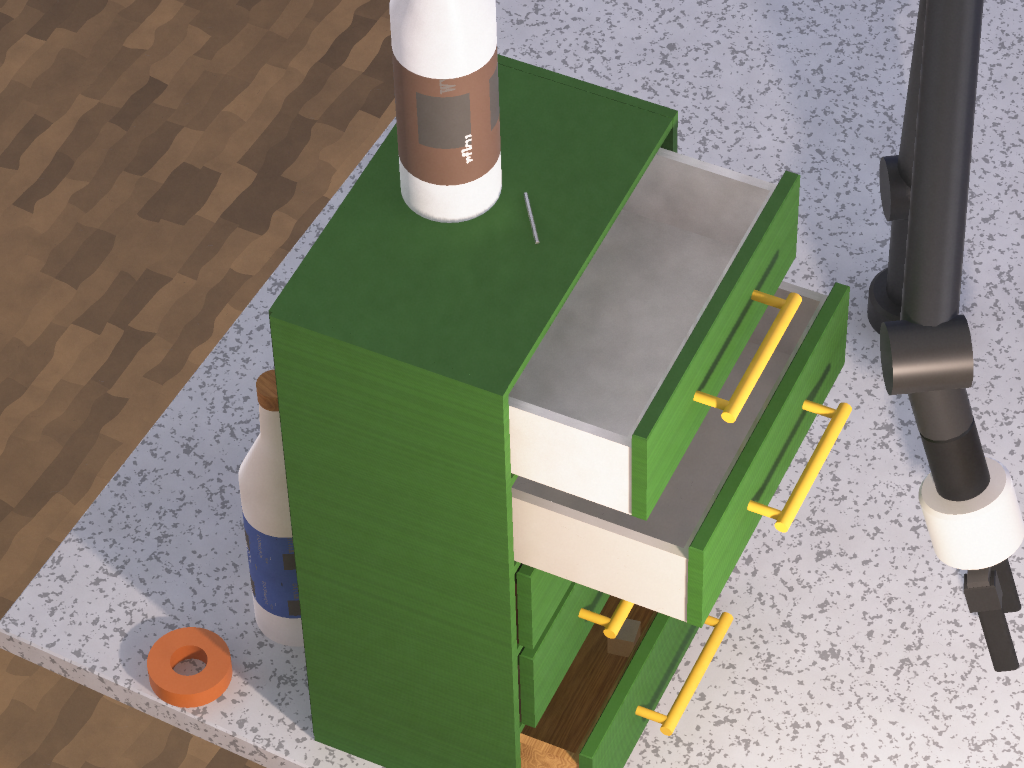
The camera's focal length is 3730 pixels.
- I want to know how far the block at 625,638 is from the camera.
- 3.14 m.
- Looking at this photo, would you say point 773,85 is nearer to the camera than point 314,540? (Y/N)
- N
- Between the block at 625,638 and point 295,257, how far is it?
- 0.56 m
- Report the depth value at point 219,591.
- The depth is 3.23 m.
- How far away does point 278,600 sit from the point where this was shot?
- Approximately 3.14 m.
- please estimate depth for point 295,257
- Roughly 3.48 m from the viewpoint.
